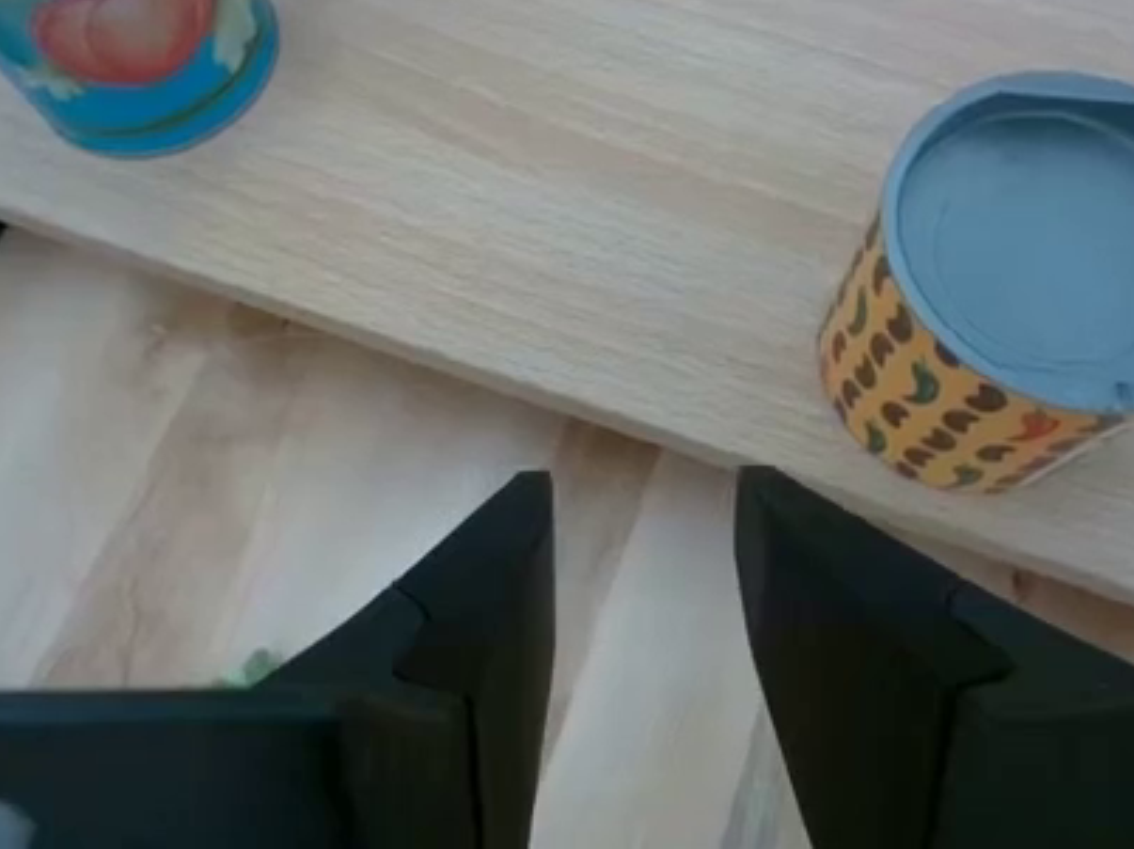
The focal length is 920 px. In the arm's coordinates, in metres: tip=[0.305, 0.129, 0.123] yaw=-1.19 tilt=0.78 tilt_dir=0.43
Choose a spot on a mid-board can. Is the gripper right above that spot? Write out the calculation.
Mid-board can: pixel (1050, 283)
Spot straight below the gripper: (628, 645)
Offset right in the image ≈ 0.074 m
Offset up in the image ≈ 0.047 m
Image right, in the arm's axes = (cos(yaw), sin(yaw)) = (cos(-1.19), sin(-1.19)) = (0.372, -0.928)
Image up, in the arm's axes = (-sin(yaw), cos(yaw)) = (0.928, 0.372)
Move = offset right × image right + offset up × image up = 0.074 × (0.372, -0.928) + 0.047 × (0.928, 0.372) = (0.071, -0.051) m
Target = tip + move = (0.305, 0.129) + (0.071, -0.051) = (0.376, 0.078) m
Length of the move = √(0.071² + (-0.051)²) = 0.087 m
Lined up (within 0.02 m)? 0.087 ≥ 0.02, so no
